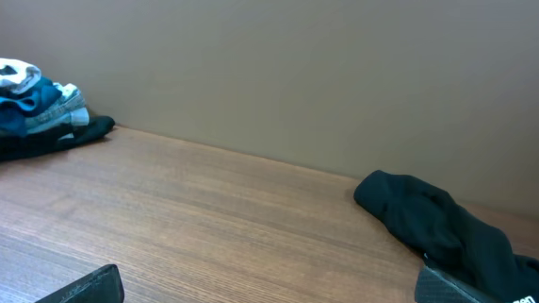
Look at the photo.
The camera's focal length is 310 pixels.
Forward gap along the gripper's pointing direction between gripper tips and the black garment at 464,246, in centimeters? 22.7 centimeters.
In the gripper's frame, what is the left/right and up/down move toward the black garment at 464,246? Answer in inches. Right 9.0 inches, down 6.6 inches.
